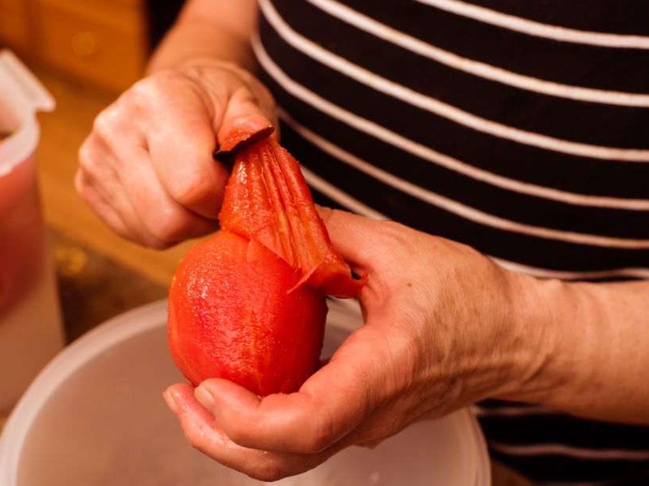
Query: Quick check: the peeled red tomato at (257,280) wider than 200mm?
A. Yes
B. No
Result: B. No
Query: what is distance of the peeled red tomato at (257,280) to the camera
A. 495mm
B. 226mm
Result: A. 495mm
